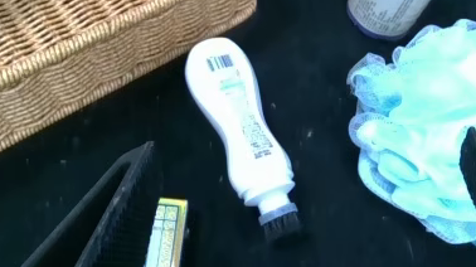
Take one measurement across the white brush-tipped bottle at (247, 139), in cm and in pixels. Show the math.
Actual size ≈ 14.6 cm
Endpoints: (204, 42), (289, 233)
Size in pixels = √((289 - 204)² + (233 - 42)²) = 209 px
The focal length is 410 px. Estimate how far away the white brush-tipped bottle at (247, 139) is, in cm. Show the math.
Depth = focal length × actual size / size in pixels = 410 × 14.6 / 209 = 28.6 cm
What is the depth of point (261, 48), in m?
0.338
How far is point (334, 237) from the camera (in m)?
0.292
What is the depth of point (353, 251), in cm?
29.1
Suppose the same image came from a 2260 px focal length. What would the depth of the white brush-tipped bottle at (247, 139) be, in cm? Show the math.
Depth = focal length × actual size / size in pixels = 2260 × 14.6 / 209 = 157.9 cm
